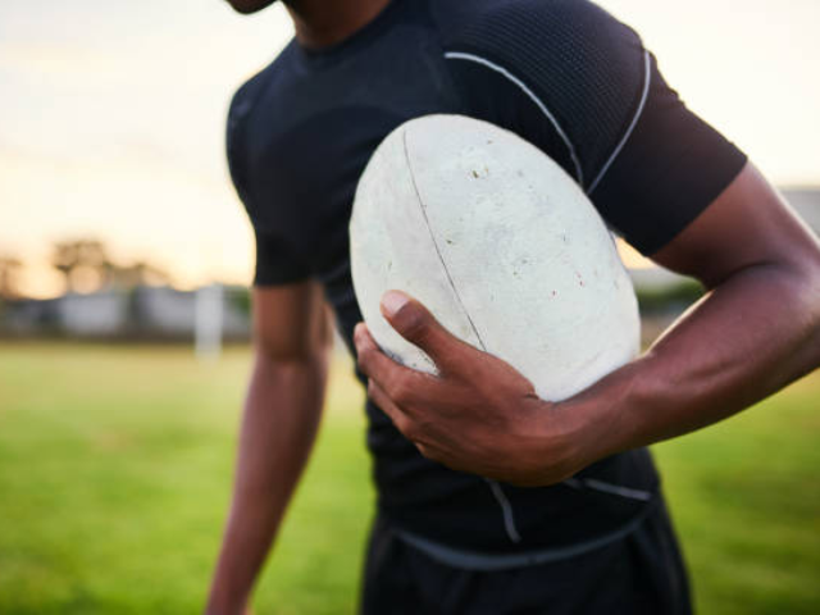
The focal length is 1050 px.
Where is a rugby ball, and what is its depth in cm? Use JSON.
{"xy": [491, 254], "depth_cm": 78.2}
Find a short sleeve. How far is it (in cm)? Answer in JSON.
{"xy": [268, 240], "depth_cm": 107.8}
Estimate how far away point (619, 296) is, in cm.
81.2
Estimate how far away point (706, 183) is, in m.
0.778
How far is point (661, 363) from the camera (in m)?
0.746
